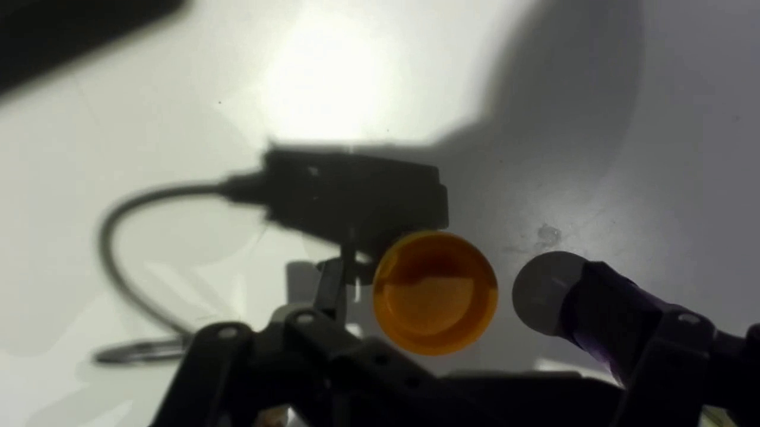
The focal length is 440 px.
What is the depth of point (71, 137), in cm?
20.8
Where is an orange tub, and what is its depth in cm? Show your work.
Pixel: (435, 296)
Opposite edges: (372, 292), (497, 292)
Size in the image = 497 − 372 = 125 px
Actual size ≈ 5.2 cm
Depth = focal length × actual size ÷ size in the image = 440 × 5.2 ÷ 125 = 18.3 cm
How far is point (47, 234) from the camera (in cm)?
21.6
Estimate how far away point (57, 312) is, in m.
0.223
